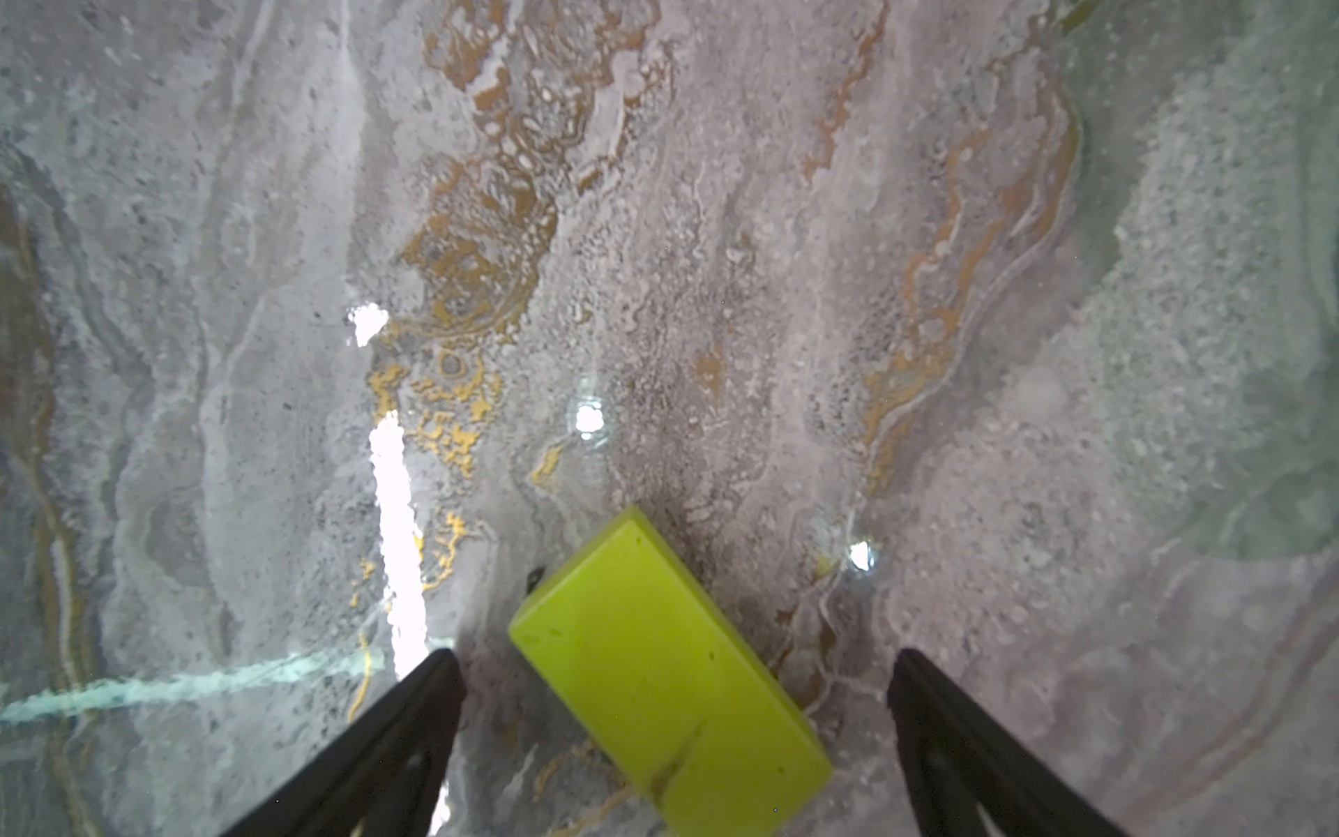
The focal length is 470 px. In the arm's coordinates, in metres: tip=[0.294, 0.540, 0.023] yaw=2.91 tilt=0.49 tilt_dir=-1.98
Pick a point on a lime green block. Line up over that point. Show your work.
Lime green block: at (621, 629)
Where the gripper would land: (672, 678)
Gap right in the image ≈ -0.010 m
Gap up in the image ≈ 0.013 m
Image right, in the arm's axes = (cos(yaw), sin(yaw)) = (cos(2.91), sin(2.91)) = (-0.973, 0.230)
Image up, in the arm's axes = (-sin(yaw), cos(yaw)) = (-0.230, -0.973)
Move = gap right × image right + gap up × image up = -0.010 × (-0.973, 0.230) + 0.013 × (-0.230, -0.973) = (0.007, -0.015) m
New position = tip + move = (0.294, 0.540) + (0.007, -0.015) = (0.301, 0.525) m
Length of the move = √(0.007² + (-0.015)²) = 0.017 m
Lined up before moving (within 0.02 m)? 0.017 < 0.02, so yes
